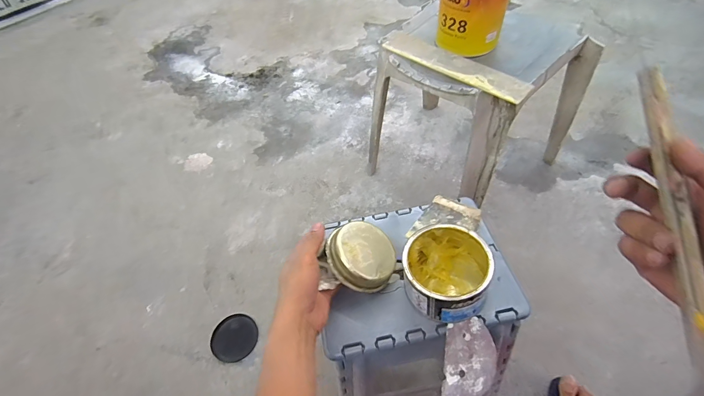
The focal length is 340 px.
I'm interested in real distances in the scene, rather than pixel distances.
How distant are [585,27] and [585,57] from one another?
135.5 centimetres

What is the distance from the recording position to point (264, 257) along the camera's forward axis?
1017mm

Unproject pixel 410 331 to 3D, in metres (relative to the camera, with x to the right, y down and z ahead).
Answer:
(0.078, 0.177, 0.455)

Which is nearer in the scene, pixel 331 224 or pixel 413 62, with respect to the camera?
pixel 331 224

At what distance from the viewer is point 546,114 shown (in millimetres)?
1353

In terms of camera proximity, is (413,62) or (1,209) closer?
(413,62)

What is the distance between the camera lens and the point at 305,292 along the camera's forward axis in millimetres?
381

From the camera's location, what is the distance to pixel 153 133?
4.861ft

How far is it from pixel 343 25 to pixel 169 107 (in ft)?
3.785

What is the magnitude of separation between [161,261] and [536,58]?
3.767 ft

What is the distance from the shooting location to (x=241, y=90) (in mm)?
1671

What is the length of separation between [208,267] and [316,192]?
404 millimetres

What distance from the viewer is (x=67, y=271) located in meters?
1.051

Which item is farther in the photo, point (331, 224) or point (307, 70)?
point (307, 70)

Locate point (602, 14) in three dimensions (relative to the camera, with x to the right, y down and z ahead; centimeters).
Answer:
(139.2, -101.7, 189.1)

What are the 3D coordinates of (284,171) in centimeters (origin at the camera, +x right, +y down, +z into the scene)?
(-24.6, -9.7, 125.2)

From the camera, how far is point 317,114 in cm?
148.3

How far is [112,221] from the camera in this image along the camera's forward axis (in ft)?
3.798

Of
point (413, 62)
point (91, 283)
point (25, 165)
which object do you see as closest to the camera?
point (413, 62)

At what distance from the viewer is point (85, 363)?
2.901ft

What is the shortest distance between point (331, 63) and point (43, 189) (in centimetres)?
134.2

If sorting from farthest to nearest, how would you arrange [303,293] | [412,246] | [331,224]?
[331,224] > [412,246] > [303,293]

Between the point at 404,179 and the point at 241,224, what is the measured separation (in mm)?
562
